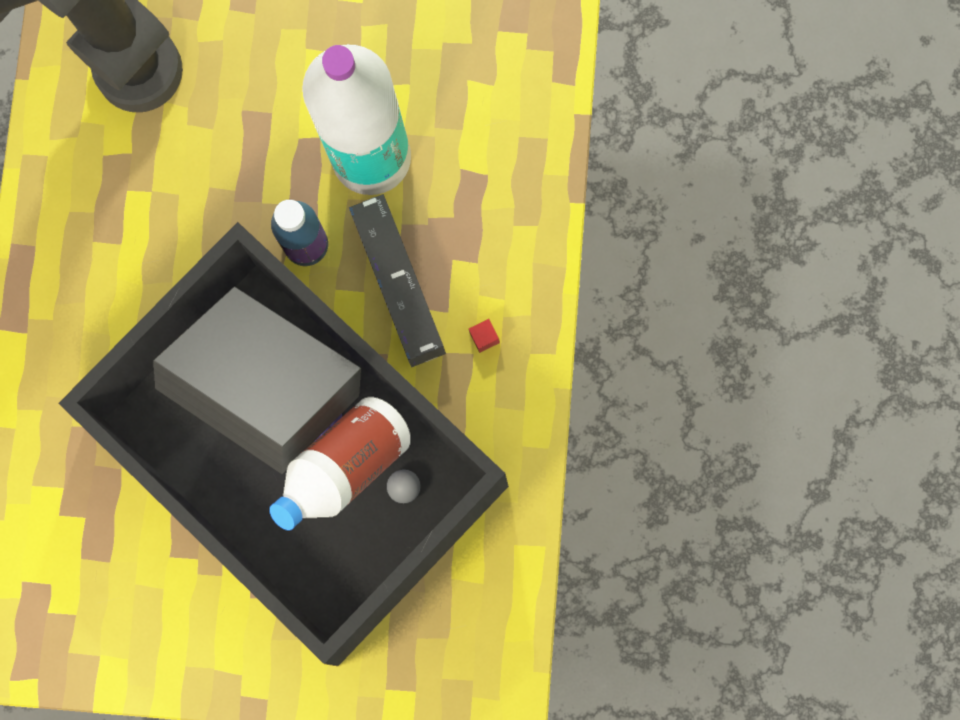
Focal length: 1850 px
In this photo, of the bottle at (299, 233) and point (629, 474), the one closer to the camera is the bottle at (299, 233).
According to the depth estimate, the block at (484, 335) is 1.97 m from the camera.
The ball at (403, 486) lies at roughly 1.94 m from the camera.
